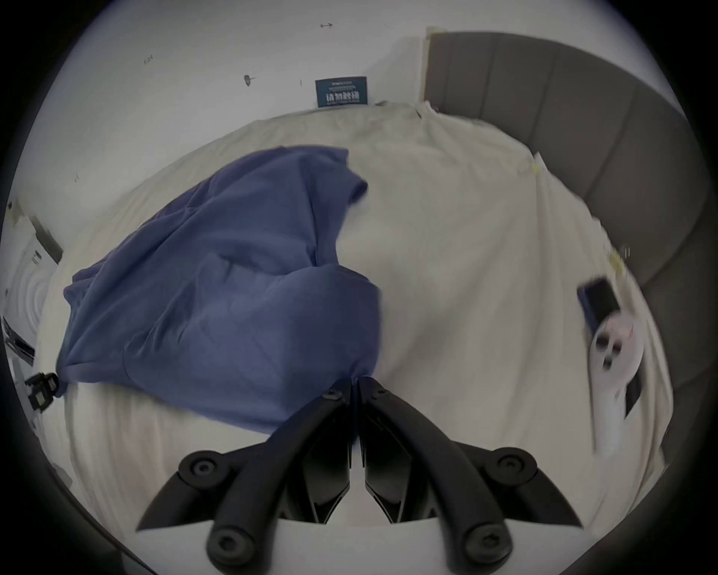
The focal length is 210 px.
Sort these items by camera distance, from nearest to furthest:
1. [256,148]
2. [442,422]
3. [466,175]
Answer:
[442,422] < [466,175] < [256,148]

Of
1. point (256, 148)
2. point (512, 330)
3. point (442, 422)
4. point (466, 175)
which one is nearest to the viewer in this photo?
point (442, 422)

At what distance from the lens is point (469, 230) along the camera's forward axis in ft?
0.572

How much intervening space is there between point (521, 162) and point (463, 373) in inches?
13.60

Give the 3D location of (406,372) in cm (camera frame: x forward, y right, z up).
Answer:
(11.9, 2.8, -5.1)

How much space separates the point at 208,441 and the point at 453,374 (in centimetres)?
17.7

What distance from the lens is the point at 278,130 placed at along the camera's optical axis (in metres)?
0.397

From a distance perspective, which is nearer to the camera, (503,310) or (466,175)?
(503,310)

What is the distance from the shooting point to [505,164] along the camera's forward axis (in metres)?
0.246

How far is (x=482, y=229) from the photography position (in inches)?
6.86

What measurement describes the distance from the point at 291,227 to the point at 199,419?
0.572 ft

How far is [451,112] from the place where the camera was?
1.325ft

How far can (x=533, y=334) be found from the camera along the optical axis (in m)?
0.121

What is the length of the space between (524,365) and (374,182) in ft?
0.741

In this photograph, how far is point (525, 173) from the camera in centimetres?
22.9

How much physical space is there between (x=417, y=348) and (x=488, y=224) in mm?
143

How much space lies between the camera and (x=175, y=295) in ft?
0.492

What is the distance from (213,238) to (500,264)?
0.869 feet

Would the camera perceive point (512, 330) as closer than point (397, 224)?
Yes

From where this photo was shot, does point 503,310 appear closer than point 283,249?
Yes

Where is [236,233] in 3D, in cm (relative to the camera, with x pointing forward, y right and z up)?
(17.5, -11.6, 5.2)

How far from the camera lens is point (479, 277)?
0.148m

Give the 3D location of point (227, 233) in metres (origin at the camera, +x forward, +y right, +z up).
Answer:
(0.175, -0.127, 0.052)
